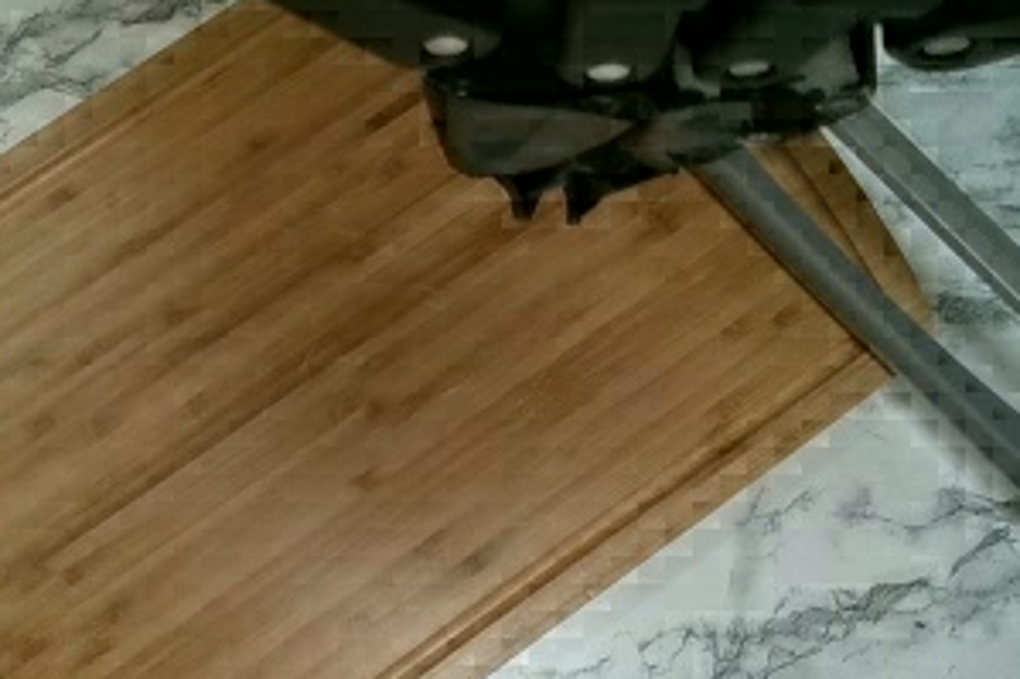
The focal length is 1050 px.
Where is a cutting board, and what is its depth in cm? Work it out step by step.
Pixel: (312, 441)
Opposite edges: (89, 99), (501, 661)
Size in the image = sqrt((501 - 89)^2 + (661 - 99)^2) = 697 px
Real size ≈ 29.6 cm
Distance = focal length * real size / size in the image = 1050 * 29.6 / 697 = 44.6 cm
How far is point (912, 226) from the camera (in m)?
0.45
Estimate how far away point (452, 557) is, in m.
0.41
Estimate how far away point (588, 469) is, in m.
0.42
